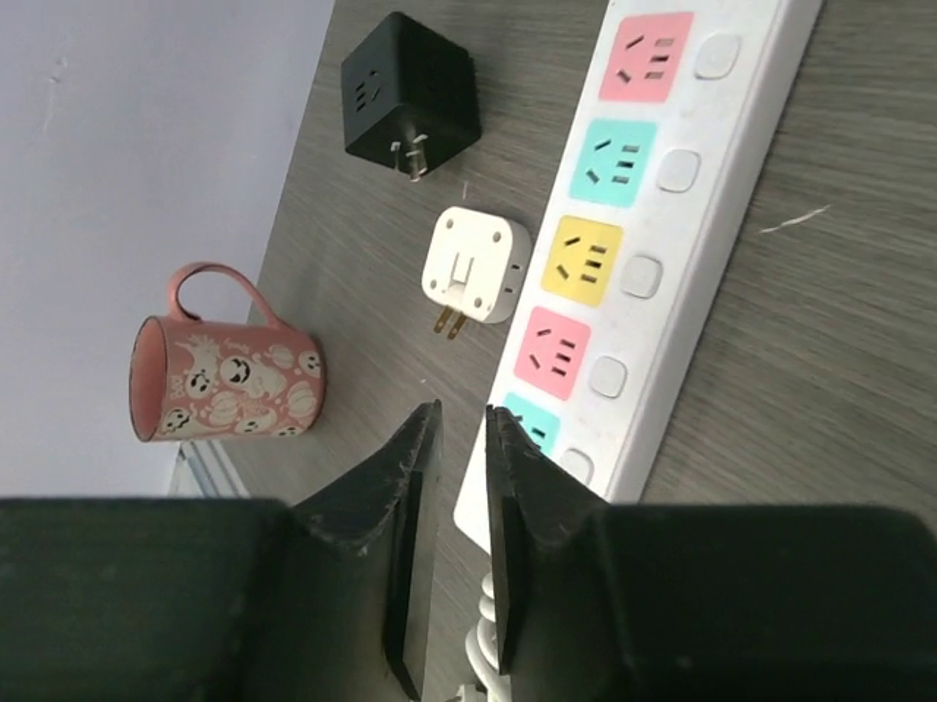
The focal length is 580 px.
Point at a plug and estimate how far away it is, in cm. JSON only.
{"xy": [412, 117], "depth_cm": 30.9}
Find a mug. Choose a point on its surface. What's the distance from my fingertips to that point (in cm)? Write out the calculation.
Where the fingertips would meet: pixel (459, 419), depth ~ 14.9 cm
Mug: pixel (207, 379), depth ~ 37.8 cm
Ahead = object depth - fingertip depth = 37.8 - 14.9 = 22.9 cm
Right of the fingertips ~ -17.2 cm
Down from the fingertips ~ 0.1 cm
Straight-line distance = sqrt(ahead**2 + right**2 + down**2) = sqrt(22.9**2 + (-17.2)**2 + 0.1**2) = 28.6 cm
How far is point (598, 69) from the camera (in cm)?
24.3
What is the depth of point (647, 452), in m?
0.236
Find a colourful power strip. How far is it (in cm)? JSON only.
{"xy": [691, 76], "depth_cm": 21.2}
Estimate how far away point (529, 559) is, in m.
0.065
